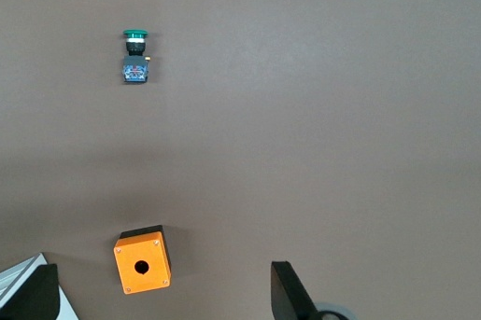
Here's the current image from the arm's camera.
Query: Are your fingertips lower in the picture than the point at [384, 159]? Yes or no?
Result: Yes.
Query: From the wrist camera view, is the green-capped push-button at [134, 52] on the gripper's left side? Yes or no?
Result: Yes.
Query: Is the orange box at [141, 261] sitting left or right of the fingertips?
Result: Should be left.
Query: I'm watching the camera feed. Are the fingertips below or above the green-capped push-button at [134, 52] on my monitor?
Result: The fingertips appear below the green-capped push-button at [134, 52] in the image.
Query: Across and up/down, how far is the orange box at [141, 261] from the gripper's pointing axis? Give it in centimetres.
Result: The gripper should go 6.0 centimetres left and 17.9 centimetres down.
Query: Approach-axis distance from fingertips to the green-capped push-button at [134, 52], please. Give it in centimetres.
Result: About 41.1 centimetres.
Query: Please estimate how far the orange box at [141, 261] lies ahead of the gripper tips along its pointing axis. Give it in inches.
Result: Estimated 15.0 inches.
